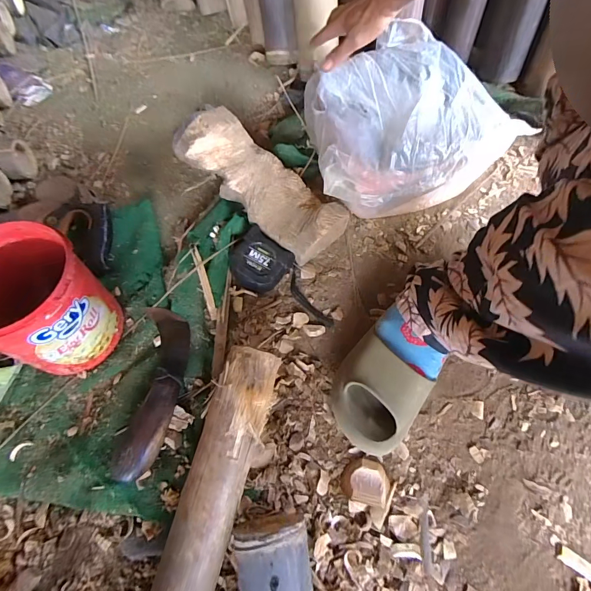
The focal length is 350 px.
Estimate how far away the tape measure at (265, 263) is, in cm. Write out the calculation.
Edge pixels: (234, 245), (279, 282)
True span ≈ 8.9 cm
Span in the image = √((279 - 234)² + (282 - 245)²) = 58 px
Distance from the camera = focal length · true span / span in the image = 350 · 8.9 / 58 = 53.7 cm
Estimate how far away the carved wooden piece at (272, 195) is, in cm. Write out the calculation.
Edge pixels: (188, 120), (331, 244)
True span ≈ 30.9 cm
Span in the image = √((331 - 188)² + (244 - 120)²) = 189 px
Distance from the camera = focal length · true span / span in the image = 350 · 30.9 / 189 = 57.2 cm
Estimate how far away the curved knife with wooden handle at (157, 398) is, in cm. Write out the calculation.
Edge pixels: (173, 312), (132, 482)
True span ≈ 22.3 cm
Span in the image = √((173 - 132)² + (482 - 312)²) = 175 px
Distance from the camera = focal length · true span / span in the image = 350 · 22.3 / 175 = 44.6 cm
